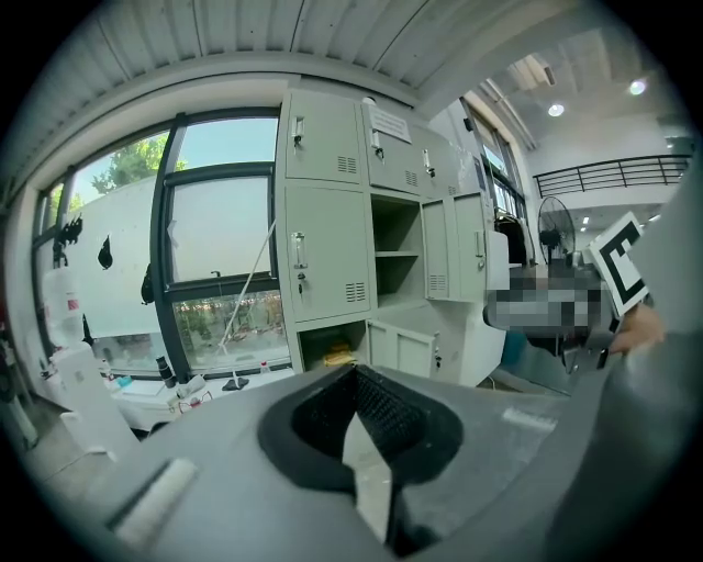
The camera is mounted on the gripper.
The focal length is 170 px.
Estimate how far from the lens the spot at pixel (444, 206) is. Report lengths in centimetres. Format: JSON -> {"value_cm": 56.9}
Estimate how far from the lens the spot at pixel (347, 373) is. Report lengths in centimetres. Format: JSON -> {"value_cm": 9.5}
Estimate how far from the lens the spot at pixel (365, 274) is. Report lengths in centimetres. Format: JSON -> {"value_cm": 55.9}
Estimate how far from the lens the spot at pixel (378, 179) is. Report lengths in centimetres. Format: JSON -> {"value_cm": 54.3}
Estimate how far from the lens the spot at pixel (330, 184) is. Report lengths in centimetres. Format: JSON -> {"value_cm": 48.9}
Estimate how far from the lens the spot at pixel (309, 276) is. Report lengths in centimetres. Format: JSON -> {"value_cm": 48.7}
